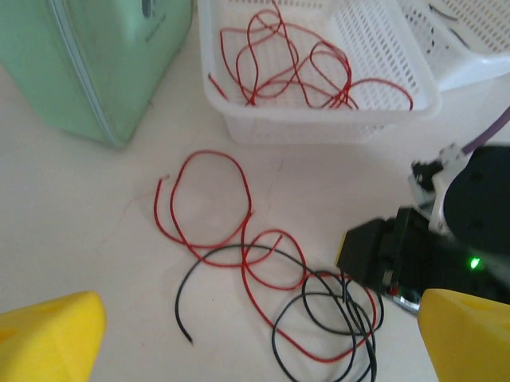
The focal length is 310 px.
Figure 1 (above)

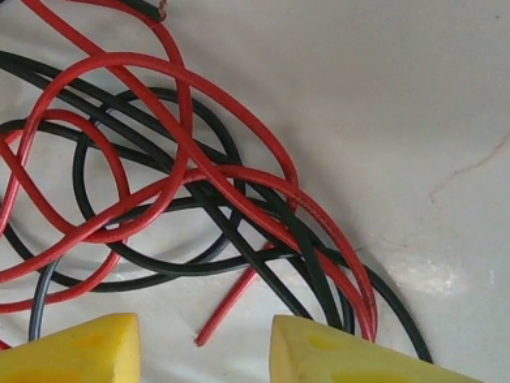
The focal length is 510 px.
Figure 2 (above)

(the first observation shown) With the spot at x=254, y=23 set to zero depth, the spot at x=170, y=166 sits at -13 cm.
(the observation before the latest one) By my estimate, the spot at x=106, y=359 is 28 cm from the camera.
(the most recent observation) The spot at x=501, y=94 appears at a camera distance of 13 cm.
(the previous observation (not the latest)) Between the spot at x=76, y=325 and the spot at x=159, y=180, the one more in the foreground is the spot at x=76, y=325.
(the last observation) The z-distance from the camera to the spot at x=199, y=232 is 15 cm.
